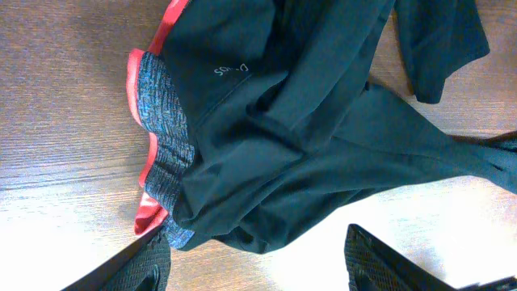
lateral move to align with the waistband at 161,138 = Left 8.6 centimeters
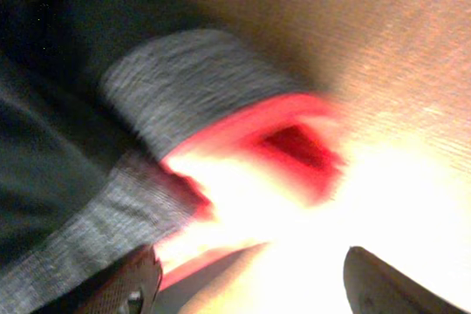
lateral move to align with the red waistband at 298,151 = Right 2.1 centimeters
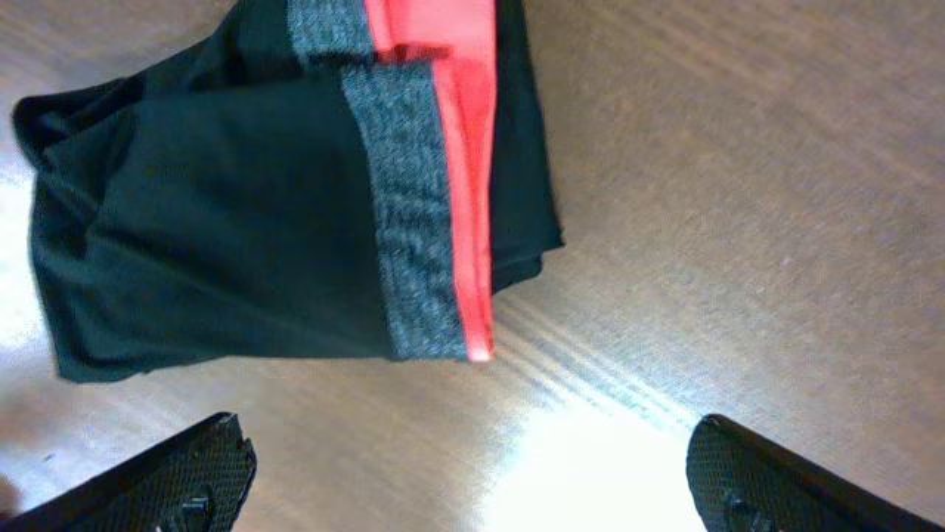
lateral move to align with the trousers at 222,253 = Left 11.8 centimeters
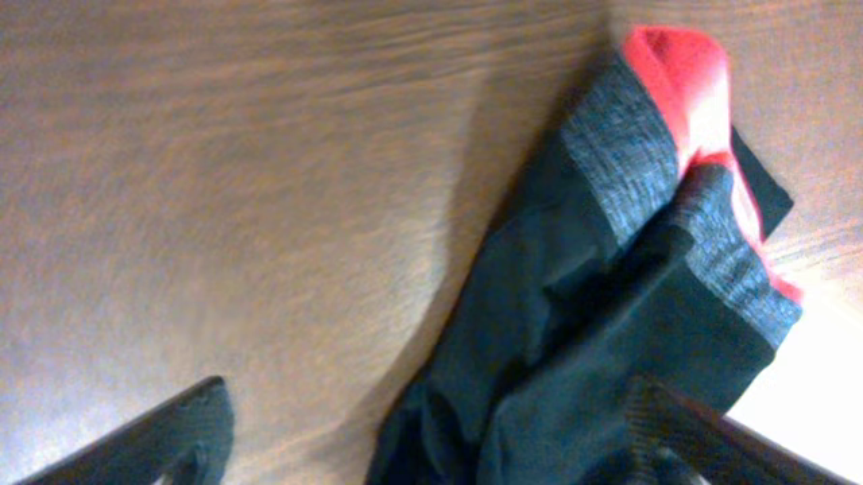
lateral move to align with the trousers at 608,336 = Right 7.8 centimeters
